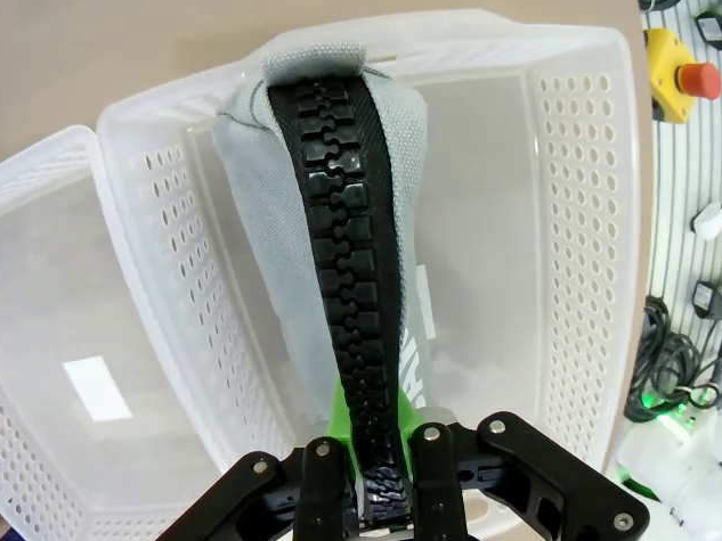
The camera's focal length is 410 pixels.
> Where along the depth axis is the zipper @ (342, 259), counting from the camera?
3.8 in.
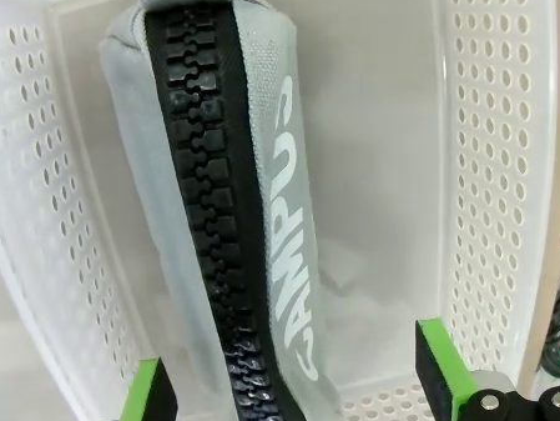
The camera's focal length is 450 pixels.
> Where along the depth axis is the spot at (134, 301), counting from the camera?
9.1 in.
